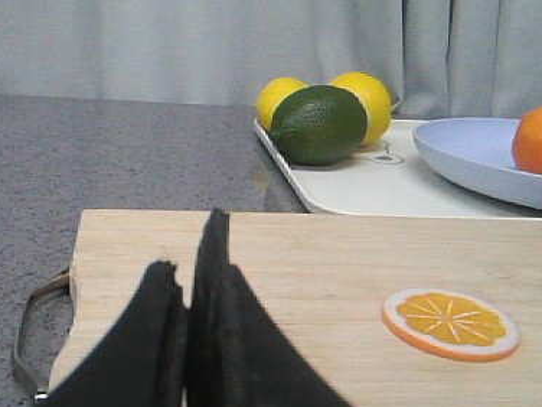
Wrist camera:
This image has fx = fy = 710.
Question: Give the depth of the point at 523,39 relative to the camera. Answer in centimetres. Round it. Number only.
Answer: 83

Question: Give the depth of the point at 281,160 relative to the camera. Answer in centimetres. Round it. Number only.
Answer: 55

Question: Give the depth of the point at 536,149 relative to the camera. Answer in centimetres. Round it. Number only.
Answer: 55

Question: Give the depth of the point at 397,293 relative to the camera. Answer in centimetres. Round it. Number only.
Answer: 35

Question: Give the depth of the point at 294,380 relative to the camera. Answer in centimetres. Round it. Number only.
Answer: 9

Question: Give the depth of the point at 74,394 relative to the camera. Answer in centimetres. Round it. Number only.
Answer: 8

